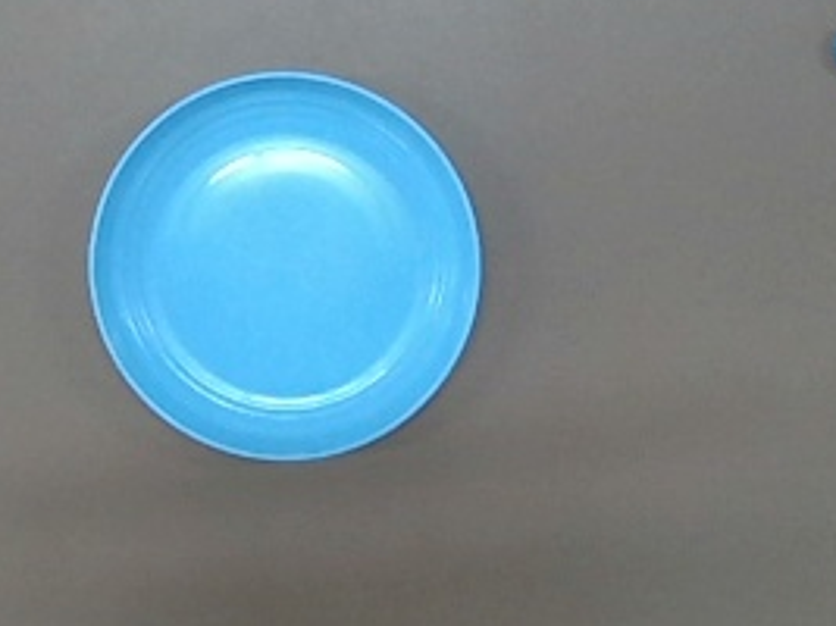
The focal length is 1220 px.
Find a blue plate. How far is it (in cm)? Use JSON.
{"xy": [286, 264], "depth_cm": 62.9}
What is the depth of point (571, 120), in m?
0.623
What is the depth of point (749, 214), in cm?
62.4
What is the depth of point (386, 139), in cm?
61.5
